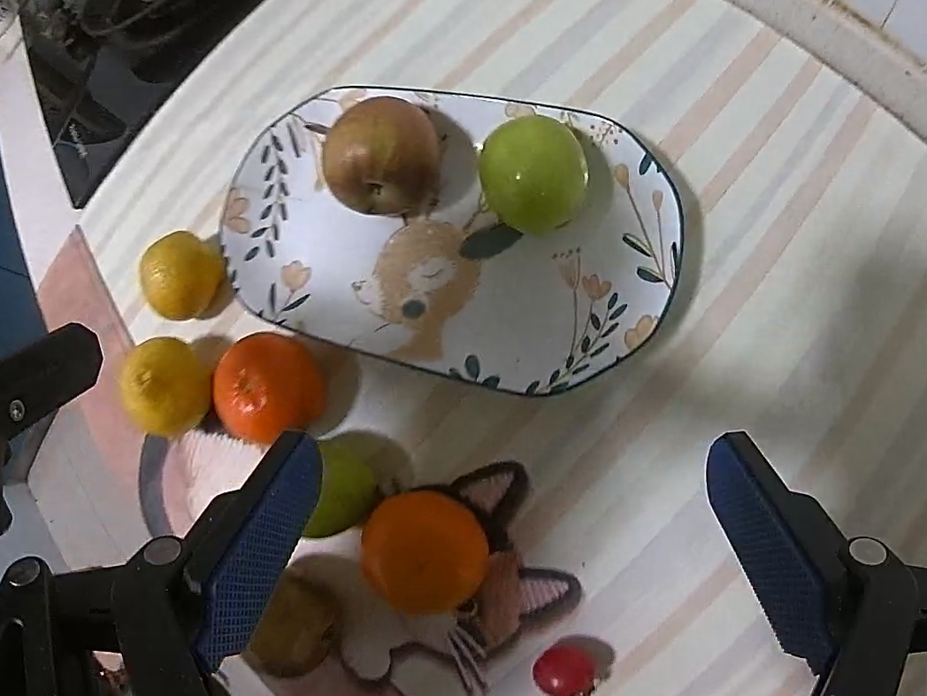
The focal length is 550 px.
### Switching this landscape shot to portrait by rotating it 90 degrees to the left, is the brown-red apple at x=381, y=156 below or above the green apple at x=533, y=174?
below

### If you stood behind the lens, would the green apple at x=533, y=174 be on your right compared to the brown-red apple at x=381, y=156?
yes

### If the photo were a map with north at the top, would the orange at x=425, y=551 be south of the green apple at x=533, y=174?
yes

